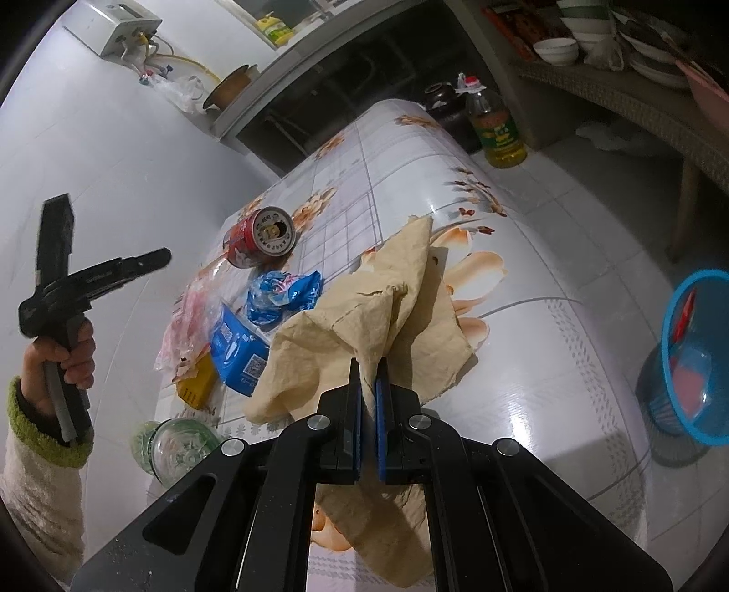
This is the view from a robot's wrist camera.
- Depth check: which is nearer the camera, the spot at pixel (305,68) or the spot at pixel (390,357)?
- the spot at pixel (390,357)
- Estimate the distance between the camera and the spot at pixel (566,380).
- 9.3 cm
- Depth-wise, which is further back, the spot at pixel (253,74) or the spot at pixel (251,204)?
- the spot at pixel (253,74)
